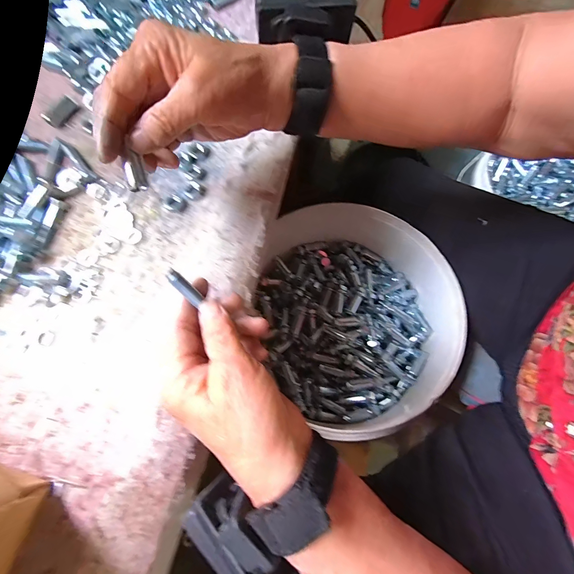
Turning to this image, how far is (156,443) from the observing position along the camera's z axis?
0.224 m

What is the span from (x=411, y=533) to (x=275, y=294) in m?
0.367

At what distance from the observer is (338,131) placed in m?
0.251

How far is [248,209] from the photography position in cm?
29.0

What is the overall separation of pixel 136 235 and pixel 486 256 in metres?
0.437

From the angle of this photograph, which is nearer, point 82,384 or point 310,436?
point 310,436

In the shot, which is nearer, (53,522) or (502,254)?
(53,522)

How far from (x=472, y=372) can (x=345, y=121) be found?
354 mm

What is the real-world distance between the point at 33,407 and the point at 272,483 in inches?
7.91

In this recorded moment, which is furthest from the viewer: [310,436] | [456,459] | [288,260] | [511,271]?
[288,260]

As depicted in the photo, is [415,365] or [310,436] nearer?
[310,436]

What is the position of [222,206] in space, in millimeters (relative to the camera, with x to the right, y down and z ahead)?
(-59, -74, 293)

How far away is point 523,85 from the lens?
0.722 feet

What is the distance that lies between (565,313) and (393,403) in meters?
0.244

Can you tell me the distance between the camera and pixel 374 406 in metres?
0.441

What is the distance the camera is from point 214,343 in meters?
0.190

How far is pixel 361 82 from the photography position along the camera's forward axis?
0.217 meters

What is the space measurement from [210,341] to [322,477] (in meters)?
0.097

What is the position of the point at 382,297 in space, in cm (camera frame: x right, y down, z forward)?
(15.0, 1.7, 50.0)

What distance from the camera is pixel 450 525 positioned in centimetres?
25.2

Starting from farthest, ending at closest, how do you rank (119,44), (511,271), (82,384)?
1. (511,271)
2. (119,44)
3. (82,384)

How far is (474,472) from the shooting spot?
28.7cm

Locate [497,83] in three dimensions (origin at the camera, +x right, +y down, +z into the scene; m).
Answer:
(0.144, -0.140, 0.220)
